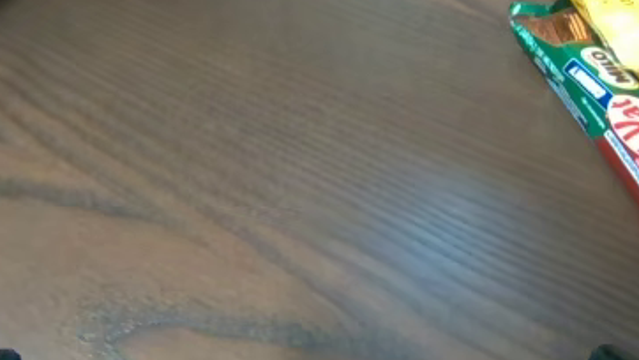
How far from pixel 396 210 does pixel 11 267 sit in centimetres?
14.7

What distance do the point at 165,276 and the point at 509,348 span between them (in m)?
0.125

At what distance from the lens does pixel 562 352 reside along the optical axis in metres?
0.200

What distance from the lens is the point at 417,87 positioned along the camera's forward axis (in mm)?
265

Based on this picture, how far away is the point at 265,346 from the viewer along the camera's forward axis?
196mm

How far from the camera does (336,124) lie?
251mm

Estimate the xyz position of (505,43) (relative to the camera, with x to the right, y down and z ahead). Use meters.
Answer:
(0.091, -0.067, 0.284)

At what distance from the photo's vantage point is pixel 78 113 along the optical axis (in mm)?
248

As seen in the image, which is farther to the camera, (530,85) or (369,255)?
(530,85)

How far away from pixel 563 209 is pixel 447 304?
0.066 meters

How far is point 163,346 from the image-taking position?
0.194 m

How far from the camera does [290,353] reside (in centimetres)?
19.5

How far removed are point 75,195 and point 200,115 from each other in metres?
0.062

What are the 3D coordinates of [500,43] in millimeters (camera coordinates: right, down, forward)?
(88, -67, 284)

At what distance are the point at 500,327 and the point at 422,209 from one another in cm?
5.3

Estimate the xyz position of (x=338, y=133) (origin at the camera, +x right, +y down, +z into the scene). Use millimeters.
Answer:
(8, -20, 248)

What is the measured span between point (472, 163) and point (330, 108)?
65mm

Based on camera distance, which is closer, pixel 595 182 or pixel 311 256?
pixel 311 256

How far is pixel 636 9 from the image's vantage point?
245 mm

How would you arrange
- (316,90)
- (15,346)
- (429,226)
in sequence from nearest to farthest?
1. (15,346)
2. (429,226)
3. (316,90)

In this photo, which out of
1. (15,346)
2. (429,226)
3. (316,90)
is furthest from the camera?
(316,90)

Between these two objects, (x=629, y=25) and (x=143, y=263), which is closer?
(x=143, y=263)

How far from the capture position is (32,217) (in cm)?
21.9
